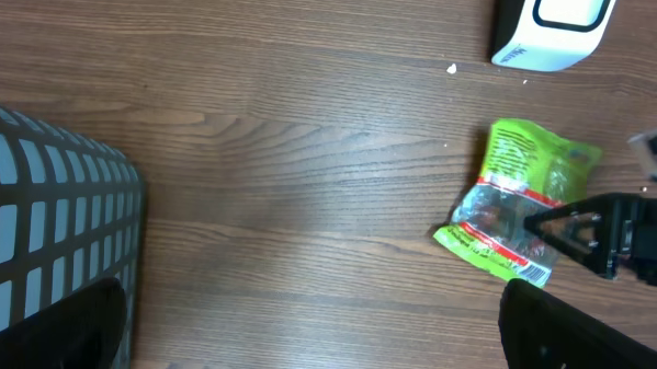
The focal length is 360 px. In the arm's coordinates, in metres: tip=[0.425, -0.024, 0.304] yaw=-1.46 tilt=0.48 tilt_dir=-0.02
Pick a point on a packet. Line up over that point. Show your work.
Packet: at (539, 165)
Spot straight below the gripper: (288, 207)
Gap right in the picture ≈ 0.275 m
Gap up in the picture ≈ 0.051 m
Picture right, in the arm's axes = (cos(yaw), sin(yaw)) = (cos(-1.46), sin(-1.46)) = (0.111, -0.994)
Picture up, in the arm's axes = (-sin(yaw), cos(yaw)) = (0.994, 0.111)
Move = gap right * picture right + gap up * picture up = 0.275 * (0.111, -0.994) + 0.051 * (0.994, 0.111) = (0.081, -0.268) m
Goal = tip + move = (0.425, -0.024) + (0.081, -0.268) = (0.506, -0.292) m
Length of the move = sqrt(0.081^2 + (-0.268)^2) = 0.280 m
Lined up before moving (within 0.02 m)? 0.280 >= 0.02, so no
